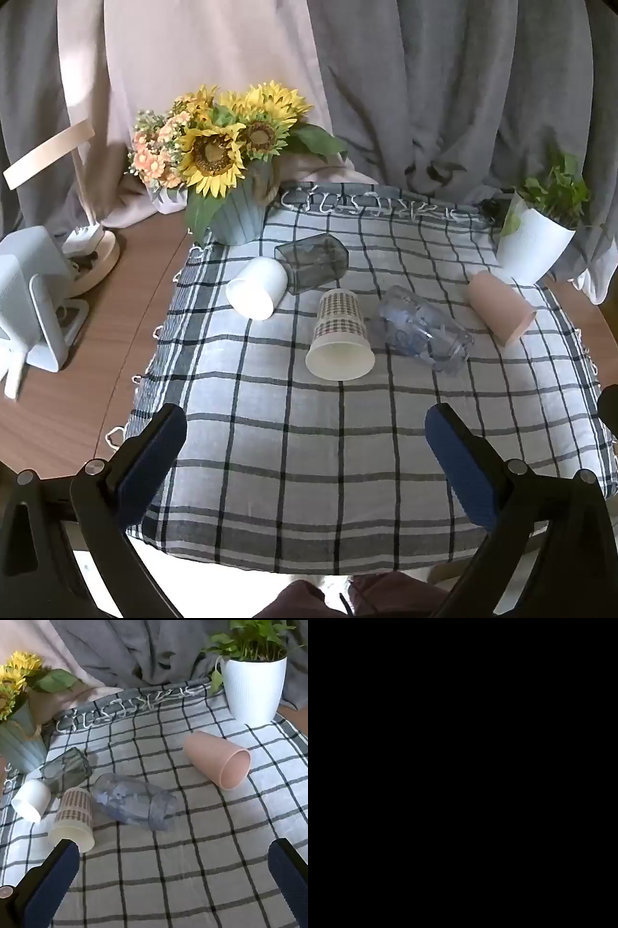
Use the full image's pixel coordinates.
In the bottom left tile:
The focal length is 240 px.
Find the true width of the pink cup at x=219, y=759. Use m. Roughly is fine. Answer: 0.07 m.
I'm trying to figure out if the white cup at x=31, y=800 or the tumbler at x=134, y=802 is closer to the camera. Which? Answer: The tumbler.
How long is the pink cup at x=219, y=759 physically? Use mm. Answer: 124 mm.
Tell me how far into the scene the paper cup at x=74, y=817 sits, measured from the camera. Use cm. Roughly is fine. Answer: 34 cm.
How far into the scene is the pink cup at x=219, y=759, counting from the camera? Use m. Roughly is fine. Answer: 0.37 m.
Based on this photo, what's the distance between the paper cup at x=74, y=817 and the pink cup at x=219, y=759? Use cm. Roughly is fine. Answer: 24 cm.
